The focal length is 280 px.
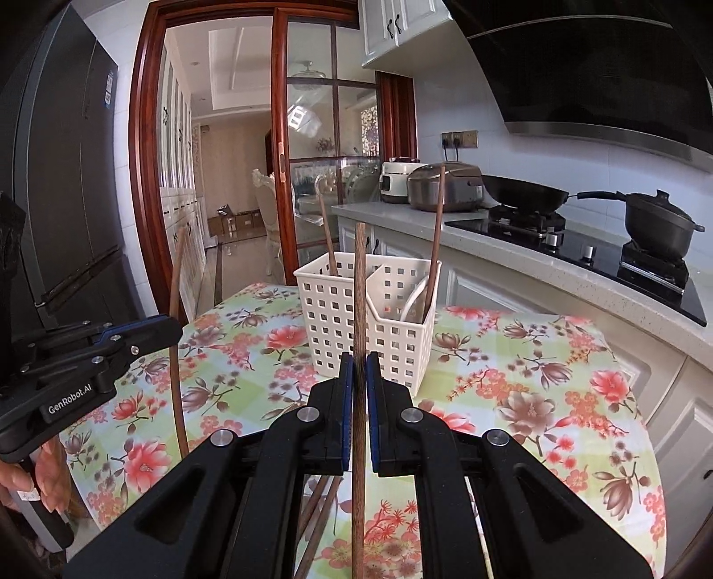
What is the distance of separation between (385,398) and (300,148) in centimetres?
156.7

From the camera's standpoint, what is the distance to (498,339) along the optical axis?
40.6cm

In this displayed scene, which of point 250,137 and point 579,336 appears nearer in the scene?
point 579,336

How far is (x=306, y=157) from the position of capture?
4.591 ft

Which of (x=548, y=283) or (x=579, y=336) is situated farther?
(x=548, y=283)

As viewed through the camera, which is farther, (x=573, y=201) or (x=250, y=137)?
(x=250, y=137)

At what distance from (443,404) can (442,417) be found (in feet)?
0.068

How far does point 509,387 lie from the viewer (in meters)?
0.306

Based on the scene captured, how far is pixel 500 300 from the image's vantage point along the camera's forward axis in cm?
63.1

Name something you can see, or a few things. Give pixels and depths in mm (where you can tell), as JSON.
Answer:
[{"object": "white perforated basket", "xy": [339, 321], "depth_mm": 306}, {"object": "dark fridge", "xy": [67, 201]}, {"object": "red-framed glass door", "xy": [312, 156]}, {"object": "white spoon", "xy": [407, 303], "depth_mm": 314}]

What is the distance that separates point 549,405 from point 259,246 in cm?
424.4

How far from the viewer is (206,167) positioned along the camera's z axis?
4559 millimetres

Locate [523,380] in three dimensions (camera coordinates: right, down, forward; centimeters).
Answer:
(22.5, 11.8, 31.4)

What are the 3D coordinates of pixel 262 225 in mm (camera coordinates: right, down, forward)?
(-2008, -1451, 5403)

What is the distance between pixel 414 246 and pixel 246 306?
577 mm

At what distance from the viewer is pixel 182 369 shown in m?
0.363

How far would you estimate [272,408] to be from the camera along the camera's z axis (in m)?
0.304

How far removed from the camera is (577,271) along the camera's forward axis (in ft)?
1.395
